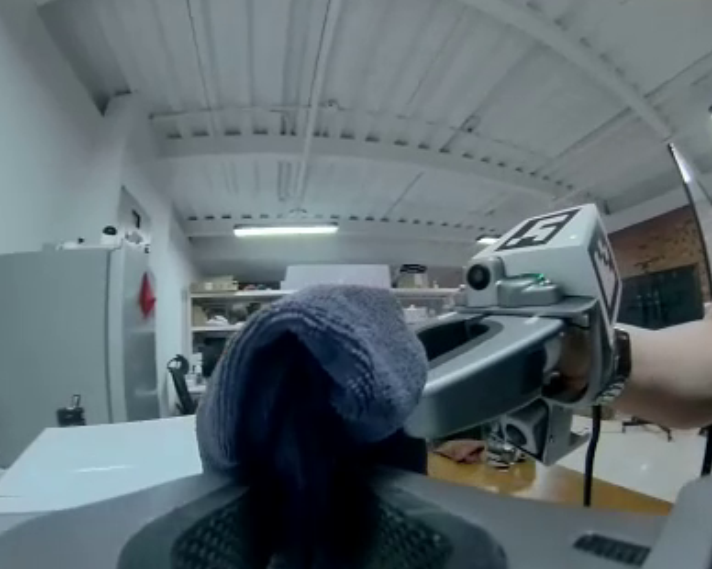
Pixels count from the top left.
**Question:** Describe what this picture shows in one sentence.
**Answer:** A bunched blue-grey cloth is held up close to the camera in a white-ceilinged workshop, with a person's arm and a handheld device bearing black-and-white markers on the right and shelves in the background.

**Question:** How far apart are the point near (54, 340) and the surface at (263, 290) in real space, point to point (meters)?
**Answer:** Around 2.85 m

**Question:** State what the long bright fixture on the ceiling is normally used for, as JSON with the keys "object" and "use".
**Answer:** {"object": "ceiling light", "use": "lighting the room"}

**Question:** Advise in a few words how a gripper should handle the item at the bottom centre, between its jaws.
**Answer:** Pinch a fold firmly and lift.

